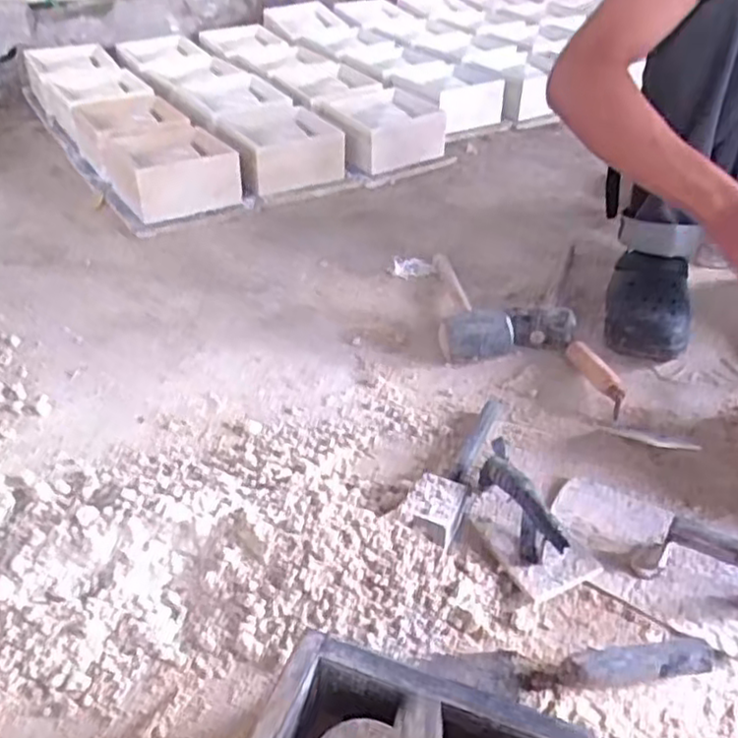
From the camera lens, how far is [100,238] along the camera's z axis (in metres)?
1.228

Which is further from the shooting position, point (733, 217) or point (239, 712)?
point (733, 217)

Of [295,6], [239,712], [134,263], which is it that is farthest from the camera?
[295,6]

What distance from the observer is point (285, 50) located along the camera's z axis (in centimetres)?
176.0

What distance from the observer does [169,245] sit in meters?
1.239

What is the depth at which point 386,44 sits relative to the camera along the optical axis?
174.2cm

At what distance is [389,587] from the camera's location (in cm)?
69.3

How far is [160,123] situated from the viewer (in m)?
1.459

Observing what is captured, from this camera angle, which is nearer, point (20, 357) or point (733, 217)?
point (733, 217)

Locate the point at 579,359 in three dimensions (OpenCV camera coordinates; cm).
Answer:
(29.1, -1.3, 98.8)

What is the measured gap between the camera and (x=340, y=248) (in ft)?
4.039

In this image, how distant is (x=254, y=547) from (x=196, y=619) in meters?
0.084

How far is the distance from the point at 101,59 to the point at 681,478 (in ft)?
5.130

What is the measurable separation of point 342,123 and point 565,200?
467 mm

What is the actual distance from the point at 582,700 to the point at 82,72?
5.383 ft

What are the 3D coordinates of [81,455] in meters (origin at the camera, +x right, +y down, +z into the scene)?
(-0.345, 0.103, 0.853)

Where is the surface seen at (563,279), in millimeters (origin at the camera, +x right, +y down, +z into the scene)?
(313, -144, 1147)

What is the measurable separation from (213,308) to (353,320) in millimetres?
218

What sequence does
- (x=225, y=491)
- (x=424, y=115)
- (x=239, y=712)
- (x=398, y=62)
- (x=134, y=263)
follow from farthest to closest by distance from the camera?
(x=398, y=62), (x=424, y=115), (x=134, y=263), (x=225, y=491), (x=239, y=712)

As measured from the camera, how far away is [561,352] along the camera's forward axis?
3.382ft

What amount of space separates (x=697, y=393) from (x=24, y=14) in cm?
172.6

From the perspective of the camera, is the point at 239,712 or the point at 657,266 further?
the point at 657,266

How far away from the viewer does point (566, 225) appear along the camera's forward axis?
1.360 m
